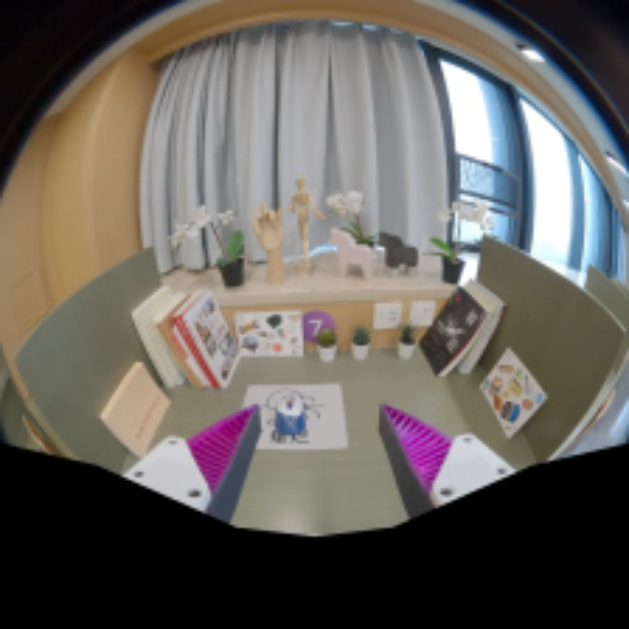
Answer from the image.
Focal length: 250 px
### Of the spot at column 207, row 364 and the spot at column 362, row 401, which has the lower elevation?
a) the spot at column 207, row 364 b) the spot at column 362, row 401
b

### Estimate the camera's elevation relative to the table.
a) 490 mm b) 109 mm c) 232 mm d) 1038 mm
a

